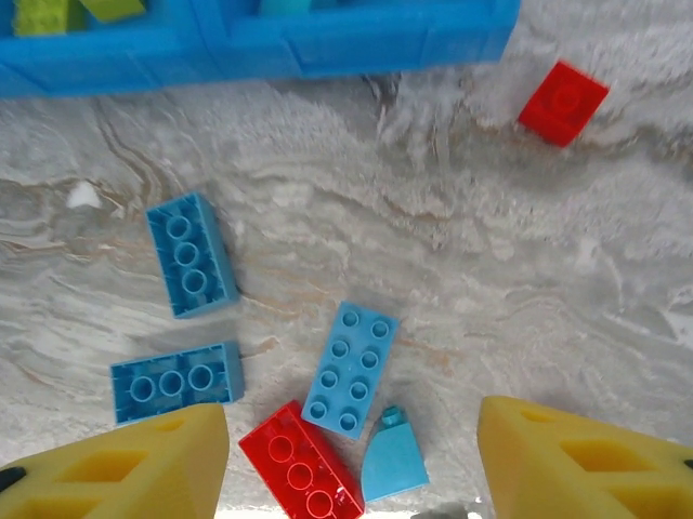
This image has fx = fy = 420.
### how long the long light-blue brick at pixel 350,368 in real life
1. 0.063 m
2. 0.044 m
1

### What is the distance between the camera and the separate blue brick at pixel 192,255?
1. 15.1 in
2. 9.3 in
2

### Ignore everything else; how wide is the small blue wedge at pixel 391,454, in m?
0.026 m

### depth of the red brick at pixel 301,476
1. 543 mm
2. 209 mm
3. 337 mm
2

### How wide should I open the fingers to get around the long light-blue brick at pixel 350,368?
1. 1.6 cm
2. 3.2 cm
2

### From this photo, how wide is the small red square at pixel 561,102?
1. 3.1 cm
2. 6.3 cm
1

